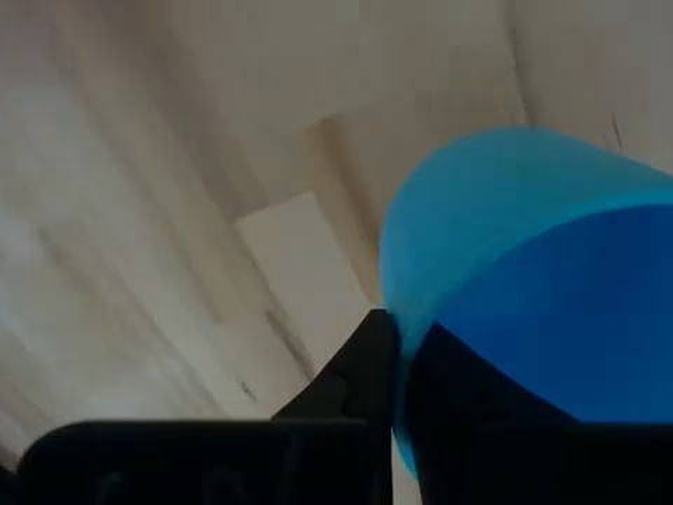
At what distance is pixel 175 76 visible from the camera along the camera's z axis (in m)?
0.188

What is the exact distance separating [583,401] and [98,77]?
21.6 cm

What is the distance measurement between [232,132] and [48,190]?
0.094m

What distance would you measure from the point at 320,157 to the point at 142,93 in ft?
0.255

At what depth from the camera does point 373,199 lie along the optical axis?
0.206 metres

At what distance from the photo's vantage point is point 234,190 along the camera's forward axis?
209 millimetres

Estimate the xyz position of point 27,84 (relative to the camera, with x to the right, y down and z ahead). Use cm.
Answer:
(-12.8, -7.0, 19.5)

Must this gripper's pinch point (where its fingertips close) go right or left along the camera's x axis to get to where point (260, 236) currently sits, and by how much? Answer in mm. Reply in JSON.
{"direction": "left", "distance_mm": 52}

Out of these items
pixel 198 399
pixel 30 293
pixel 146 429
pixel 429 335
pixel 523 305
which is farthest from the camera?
pixel 198 399

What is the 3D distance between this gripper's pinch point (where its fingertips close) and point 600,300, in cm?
7.9

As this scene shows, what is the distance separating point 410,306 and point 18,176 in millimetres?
207

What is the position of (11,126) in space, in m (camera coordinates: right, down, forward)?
(-0.141, -0.055, 0.204)

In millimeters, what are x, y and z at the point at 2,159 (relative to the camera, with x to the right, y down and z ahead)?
(-150, -42, 212)

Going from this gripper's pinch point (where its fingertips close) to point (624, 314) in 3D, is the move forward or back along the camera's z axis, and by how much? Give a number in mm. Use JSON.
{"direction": "forward", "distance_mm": 29}

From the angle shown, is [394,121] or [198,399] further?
[198,399]

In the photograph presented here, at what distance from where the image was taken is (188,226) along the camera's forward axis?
0.220 meters

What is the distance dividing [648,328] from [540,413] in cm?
9.8

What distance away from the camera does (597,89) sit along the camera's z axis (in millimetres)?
176

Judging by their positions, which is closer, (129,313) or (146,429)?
(146,429)

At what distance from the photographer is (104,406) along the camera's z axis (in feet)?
0.920

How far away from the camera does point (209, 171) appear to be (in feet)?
0.676

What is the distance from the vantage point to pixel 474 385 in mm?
67

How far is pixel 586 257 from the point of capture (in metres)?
0.146

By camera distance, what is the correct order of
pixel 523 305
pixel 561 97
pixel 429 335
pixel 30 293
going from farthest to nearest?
pixel 30 293
pixel 561 97
pixel 523 305
pixel 429 335

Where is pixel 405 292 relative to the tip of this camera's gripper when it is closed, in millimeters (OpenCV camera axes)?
(-1, -11, -9)

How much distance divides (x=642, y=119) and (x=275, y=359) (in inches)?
8.26
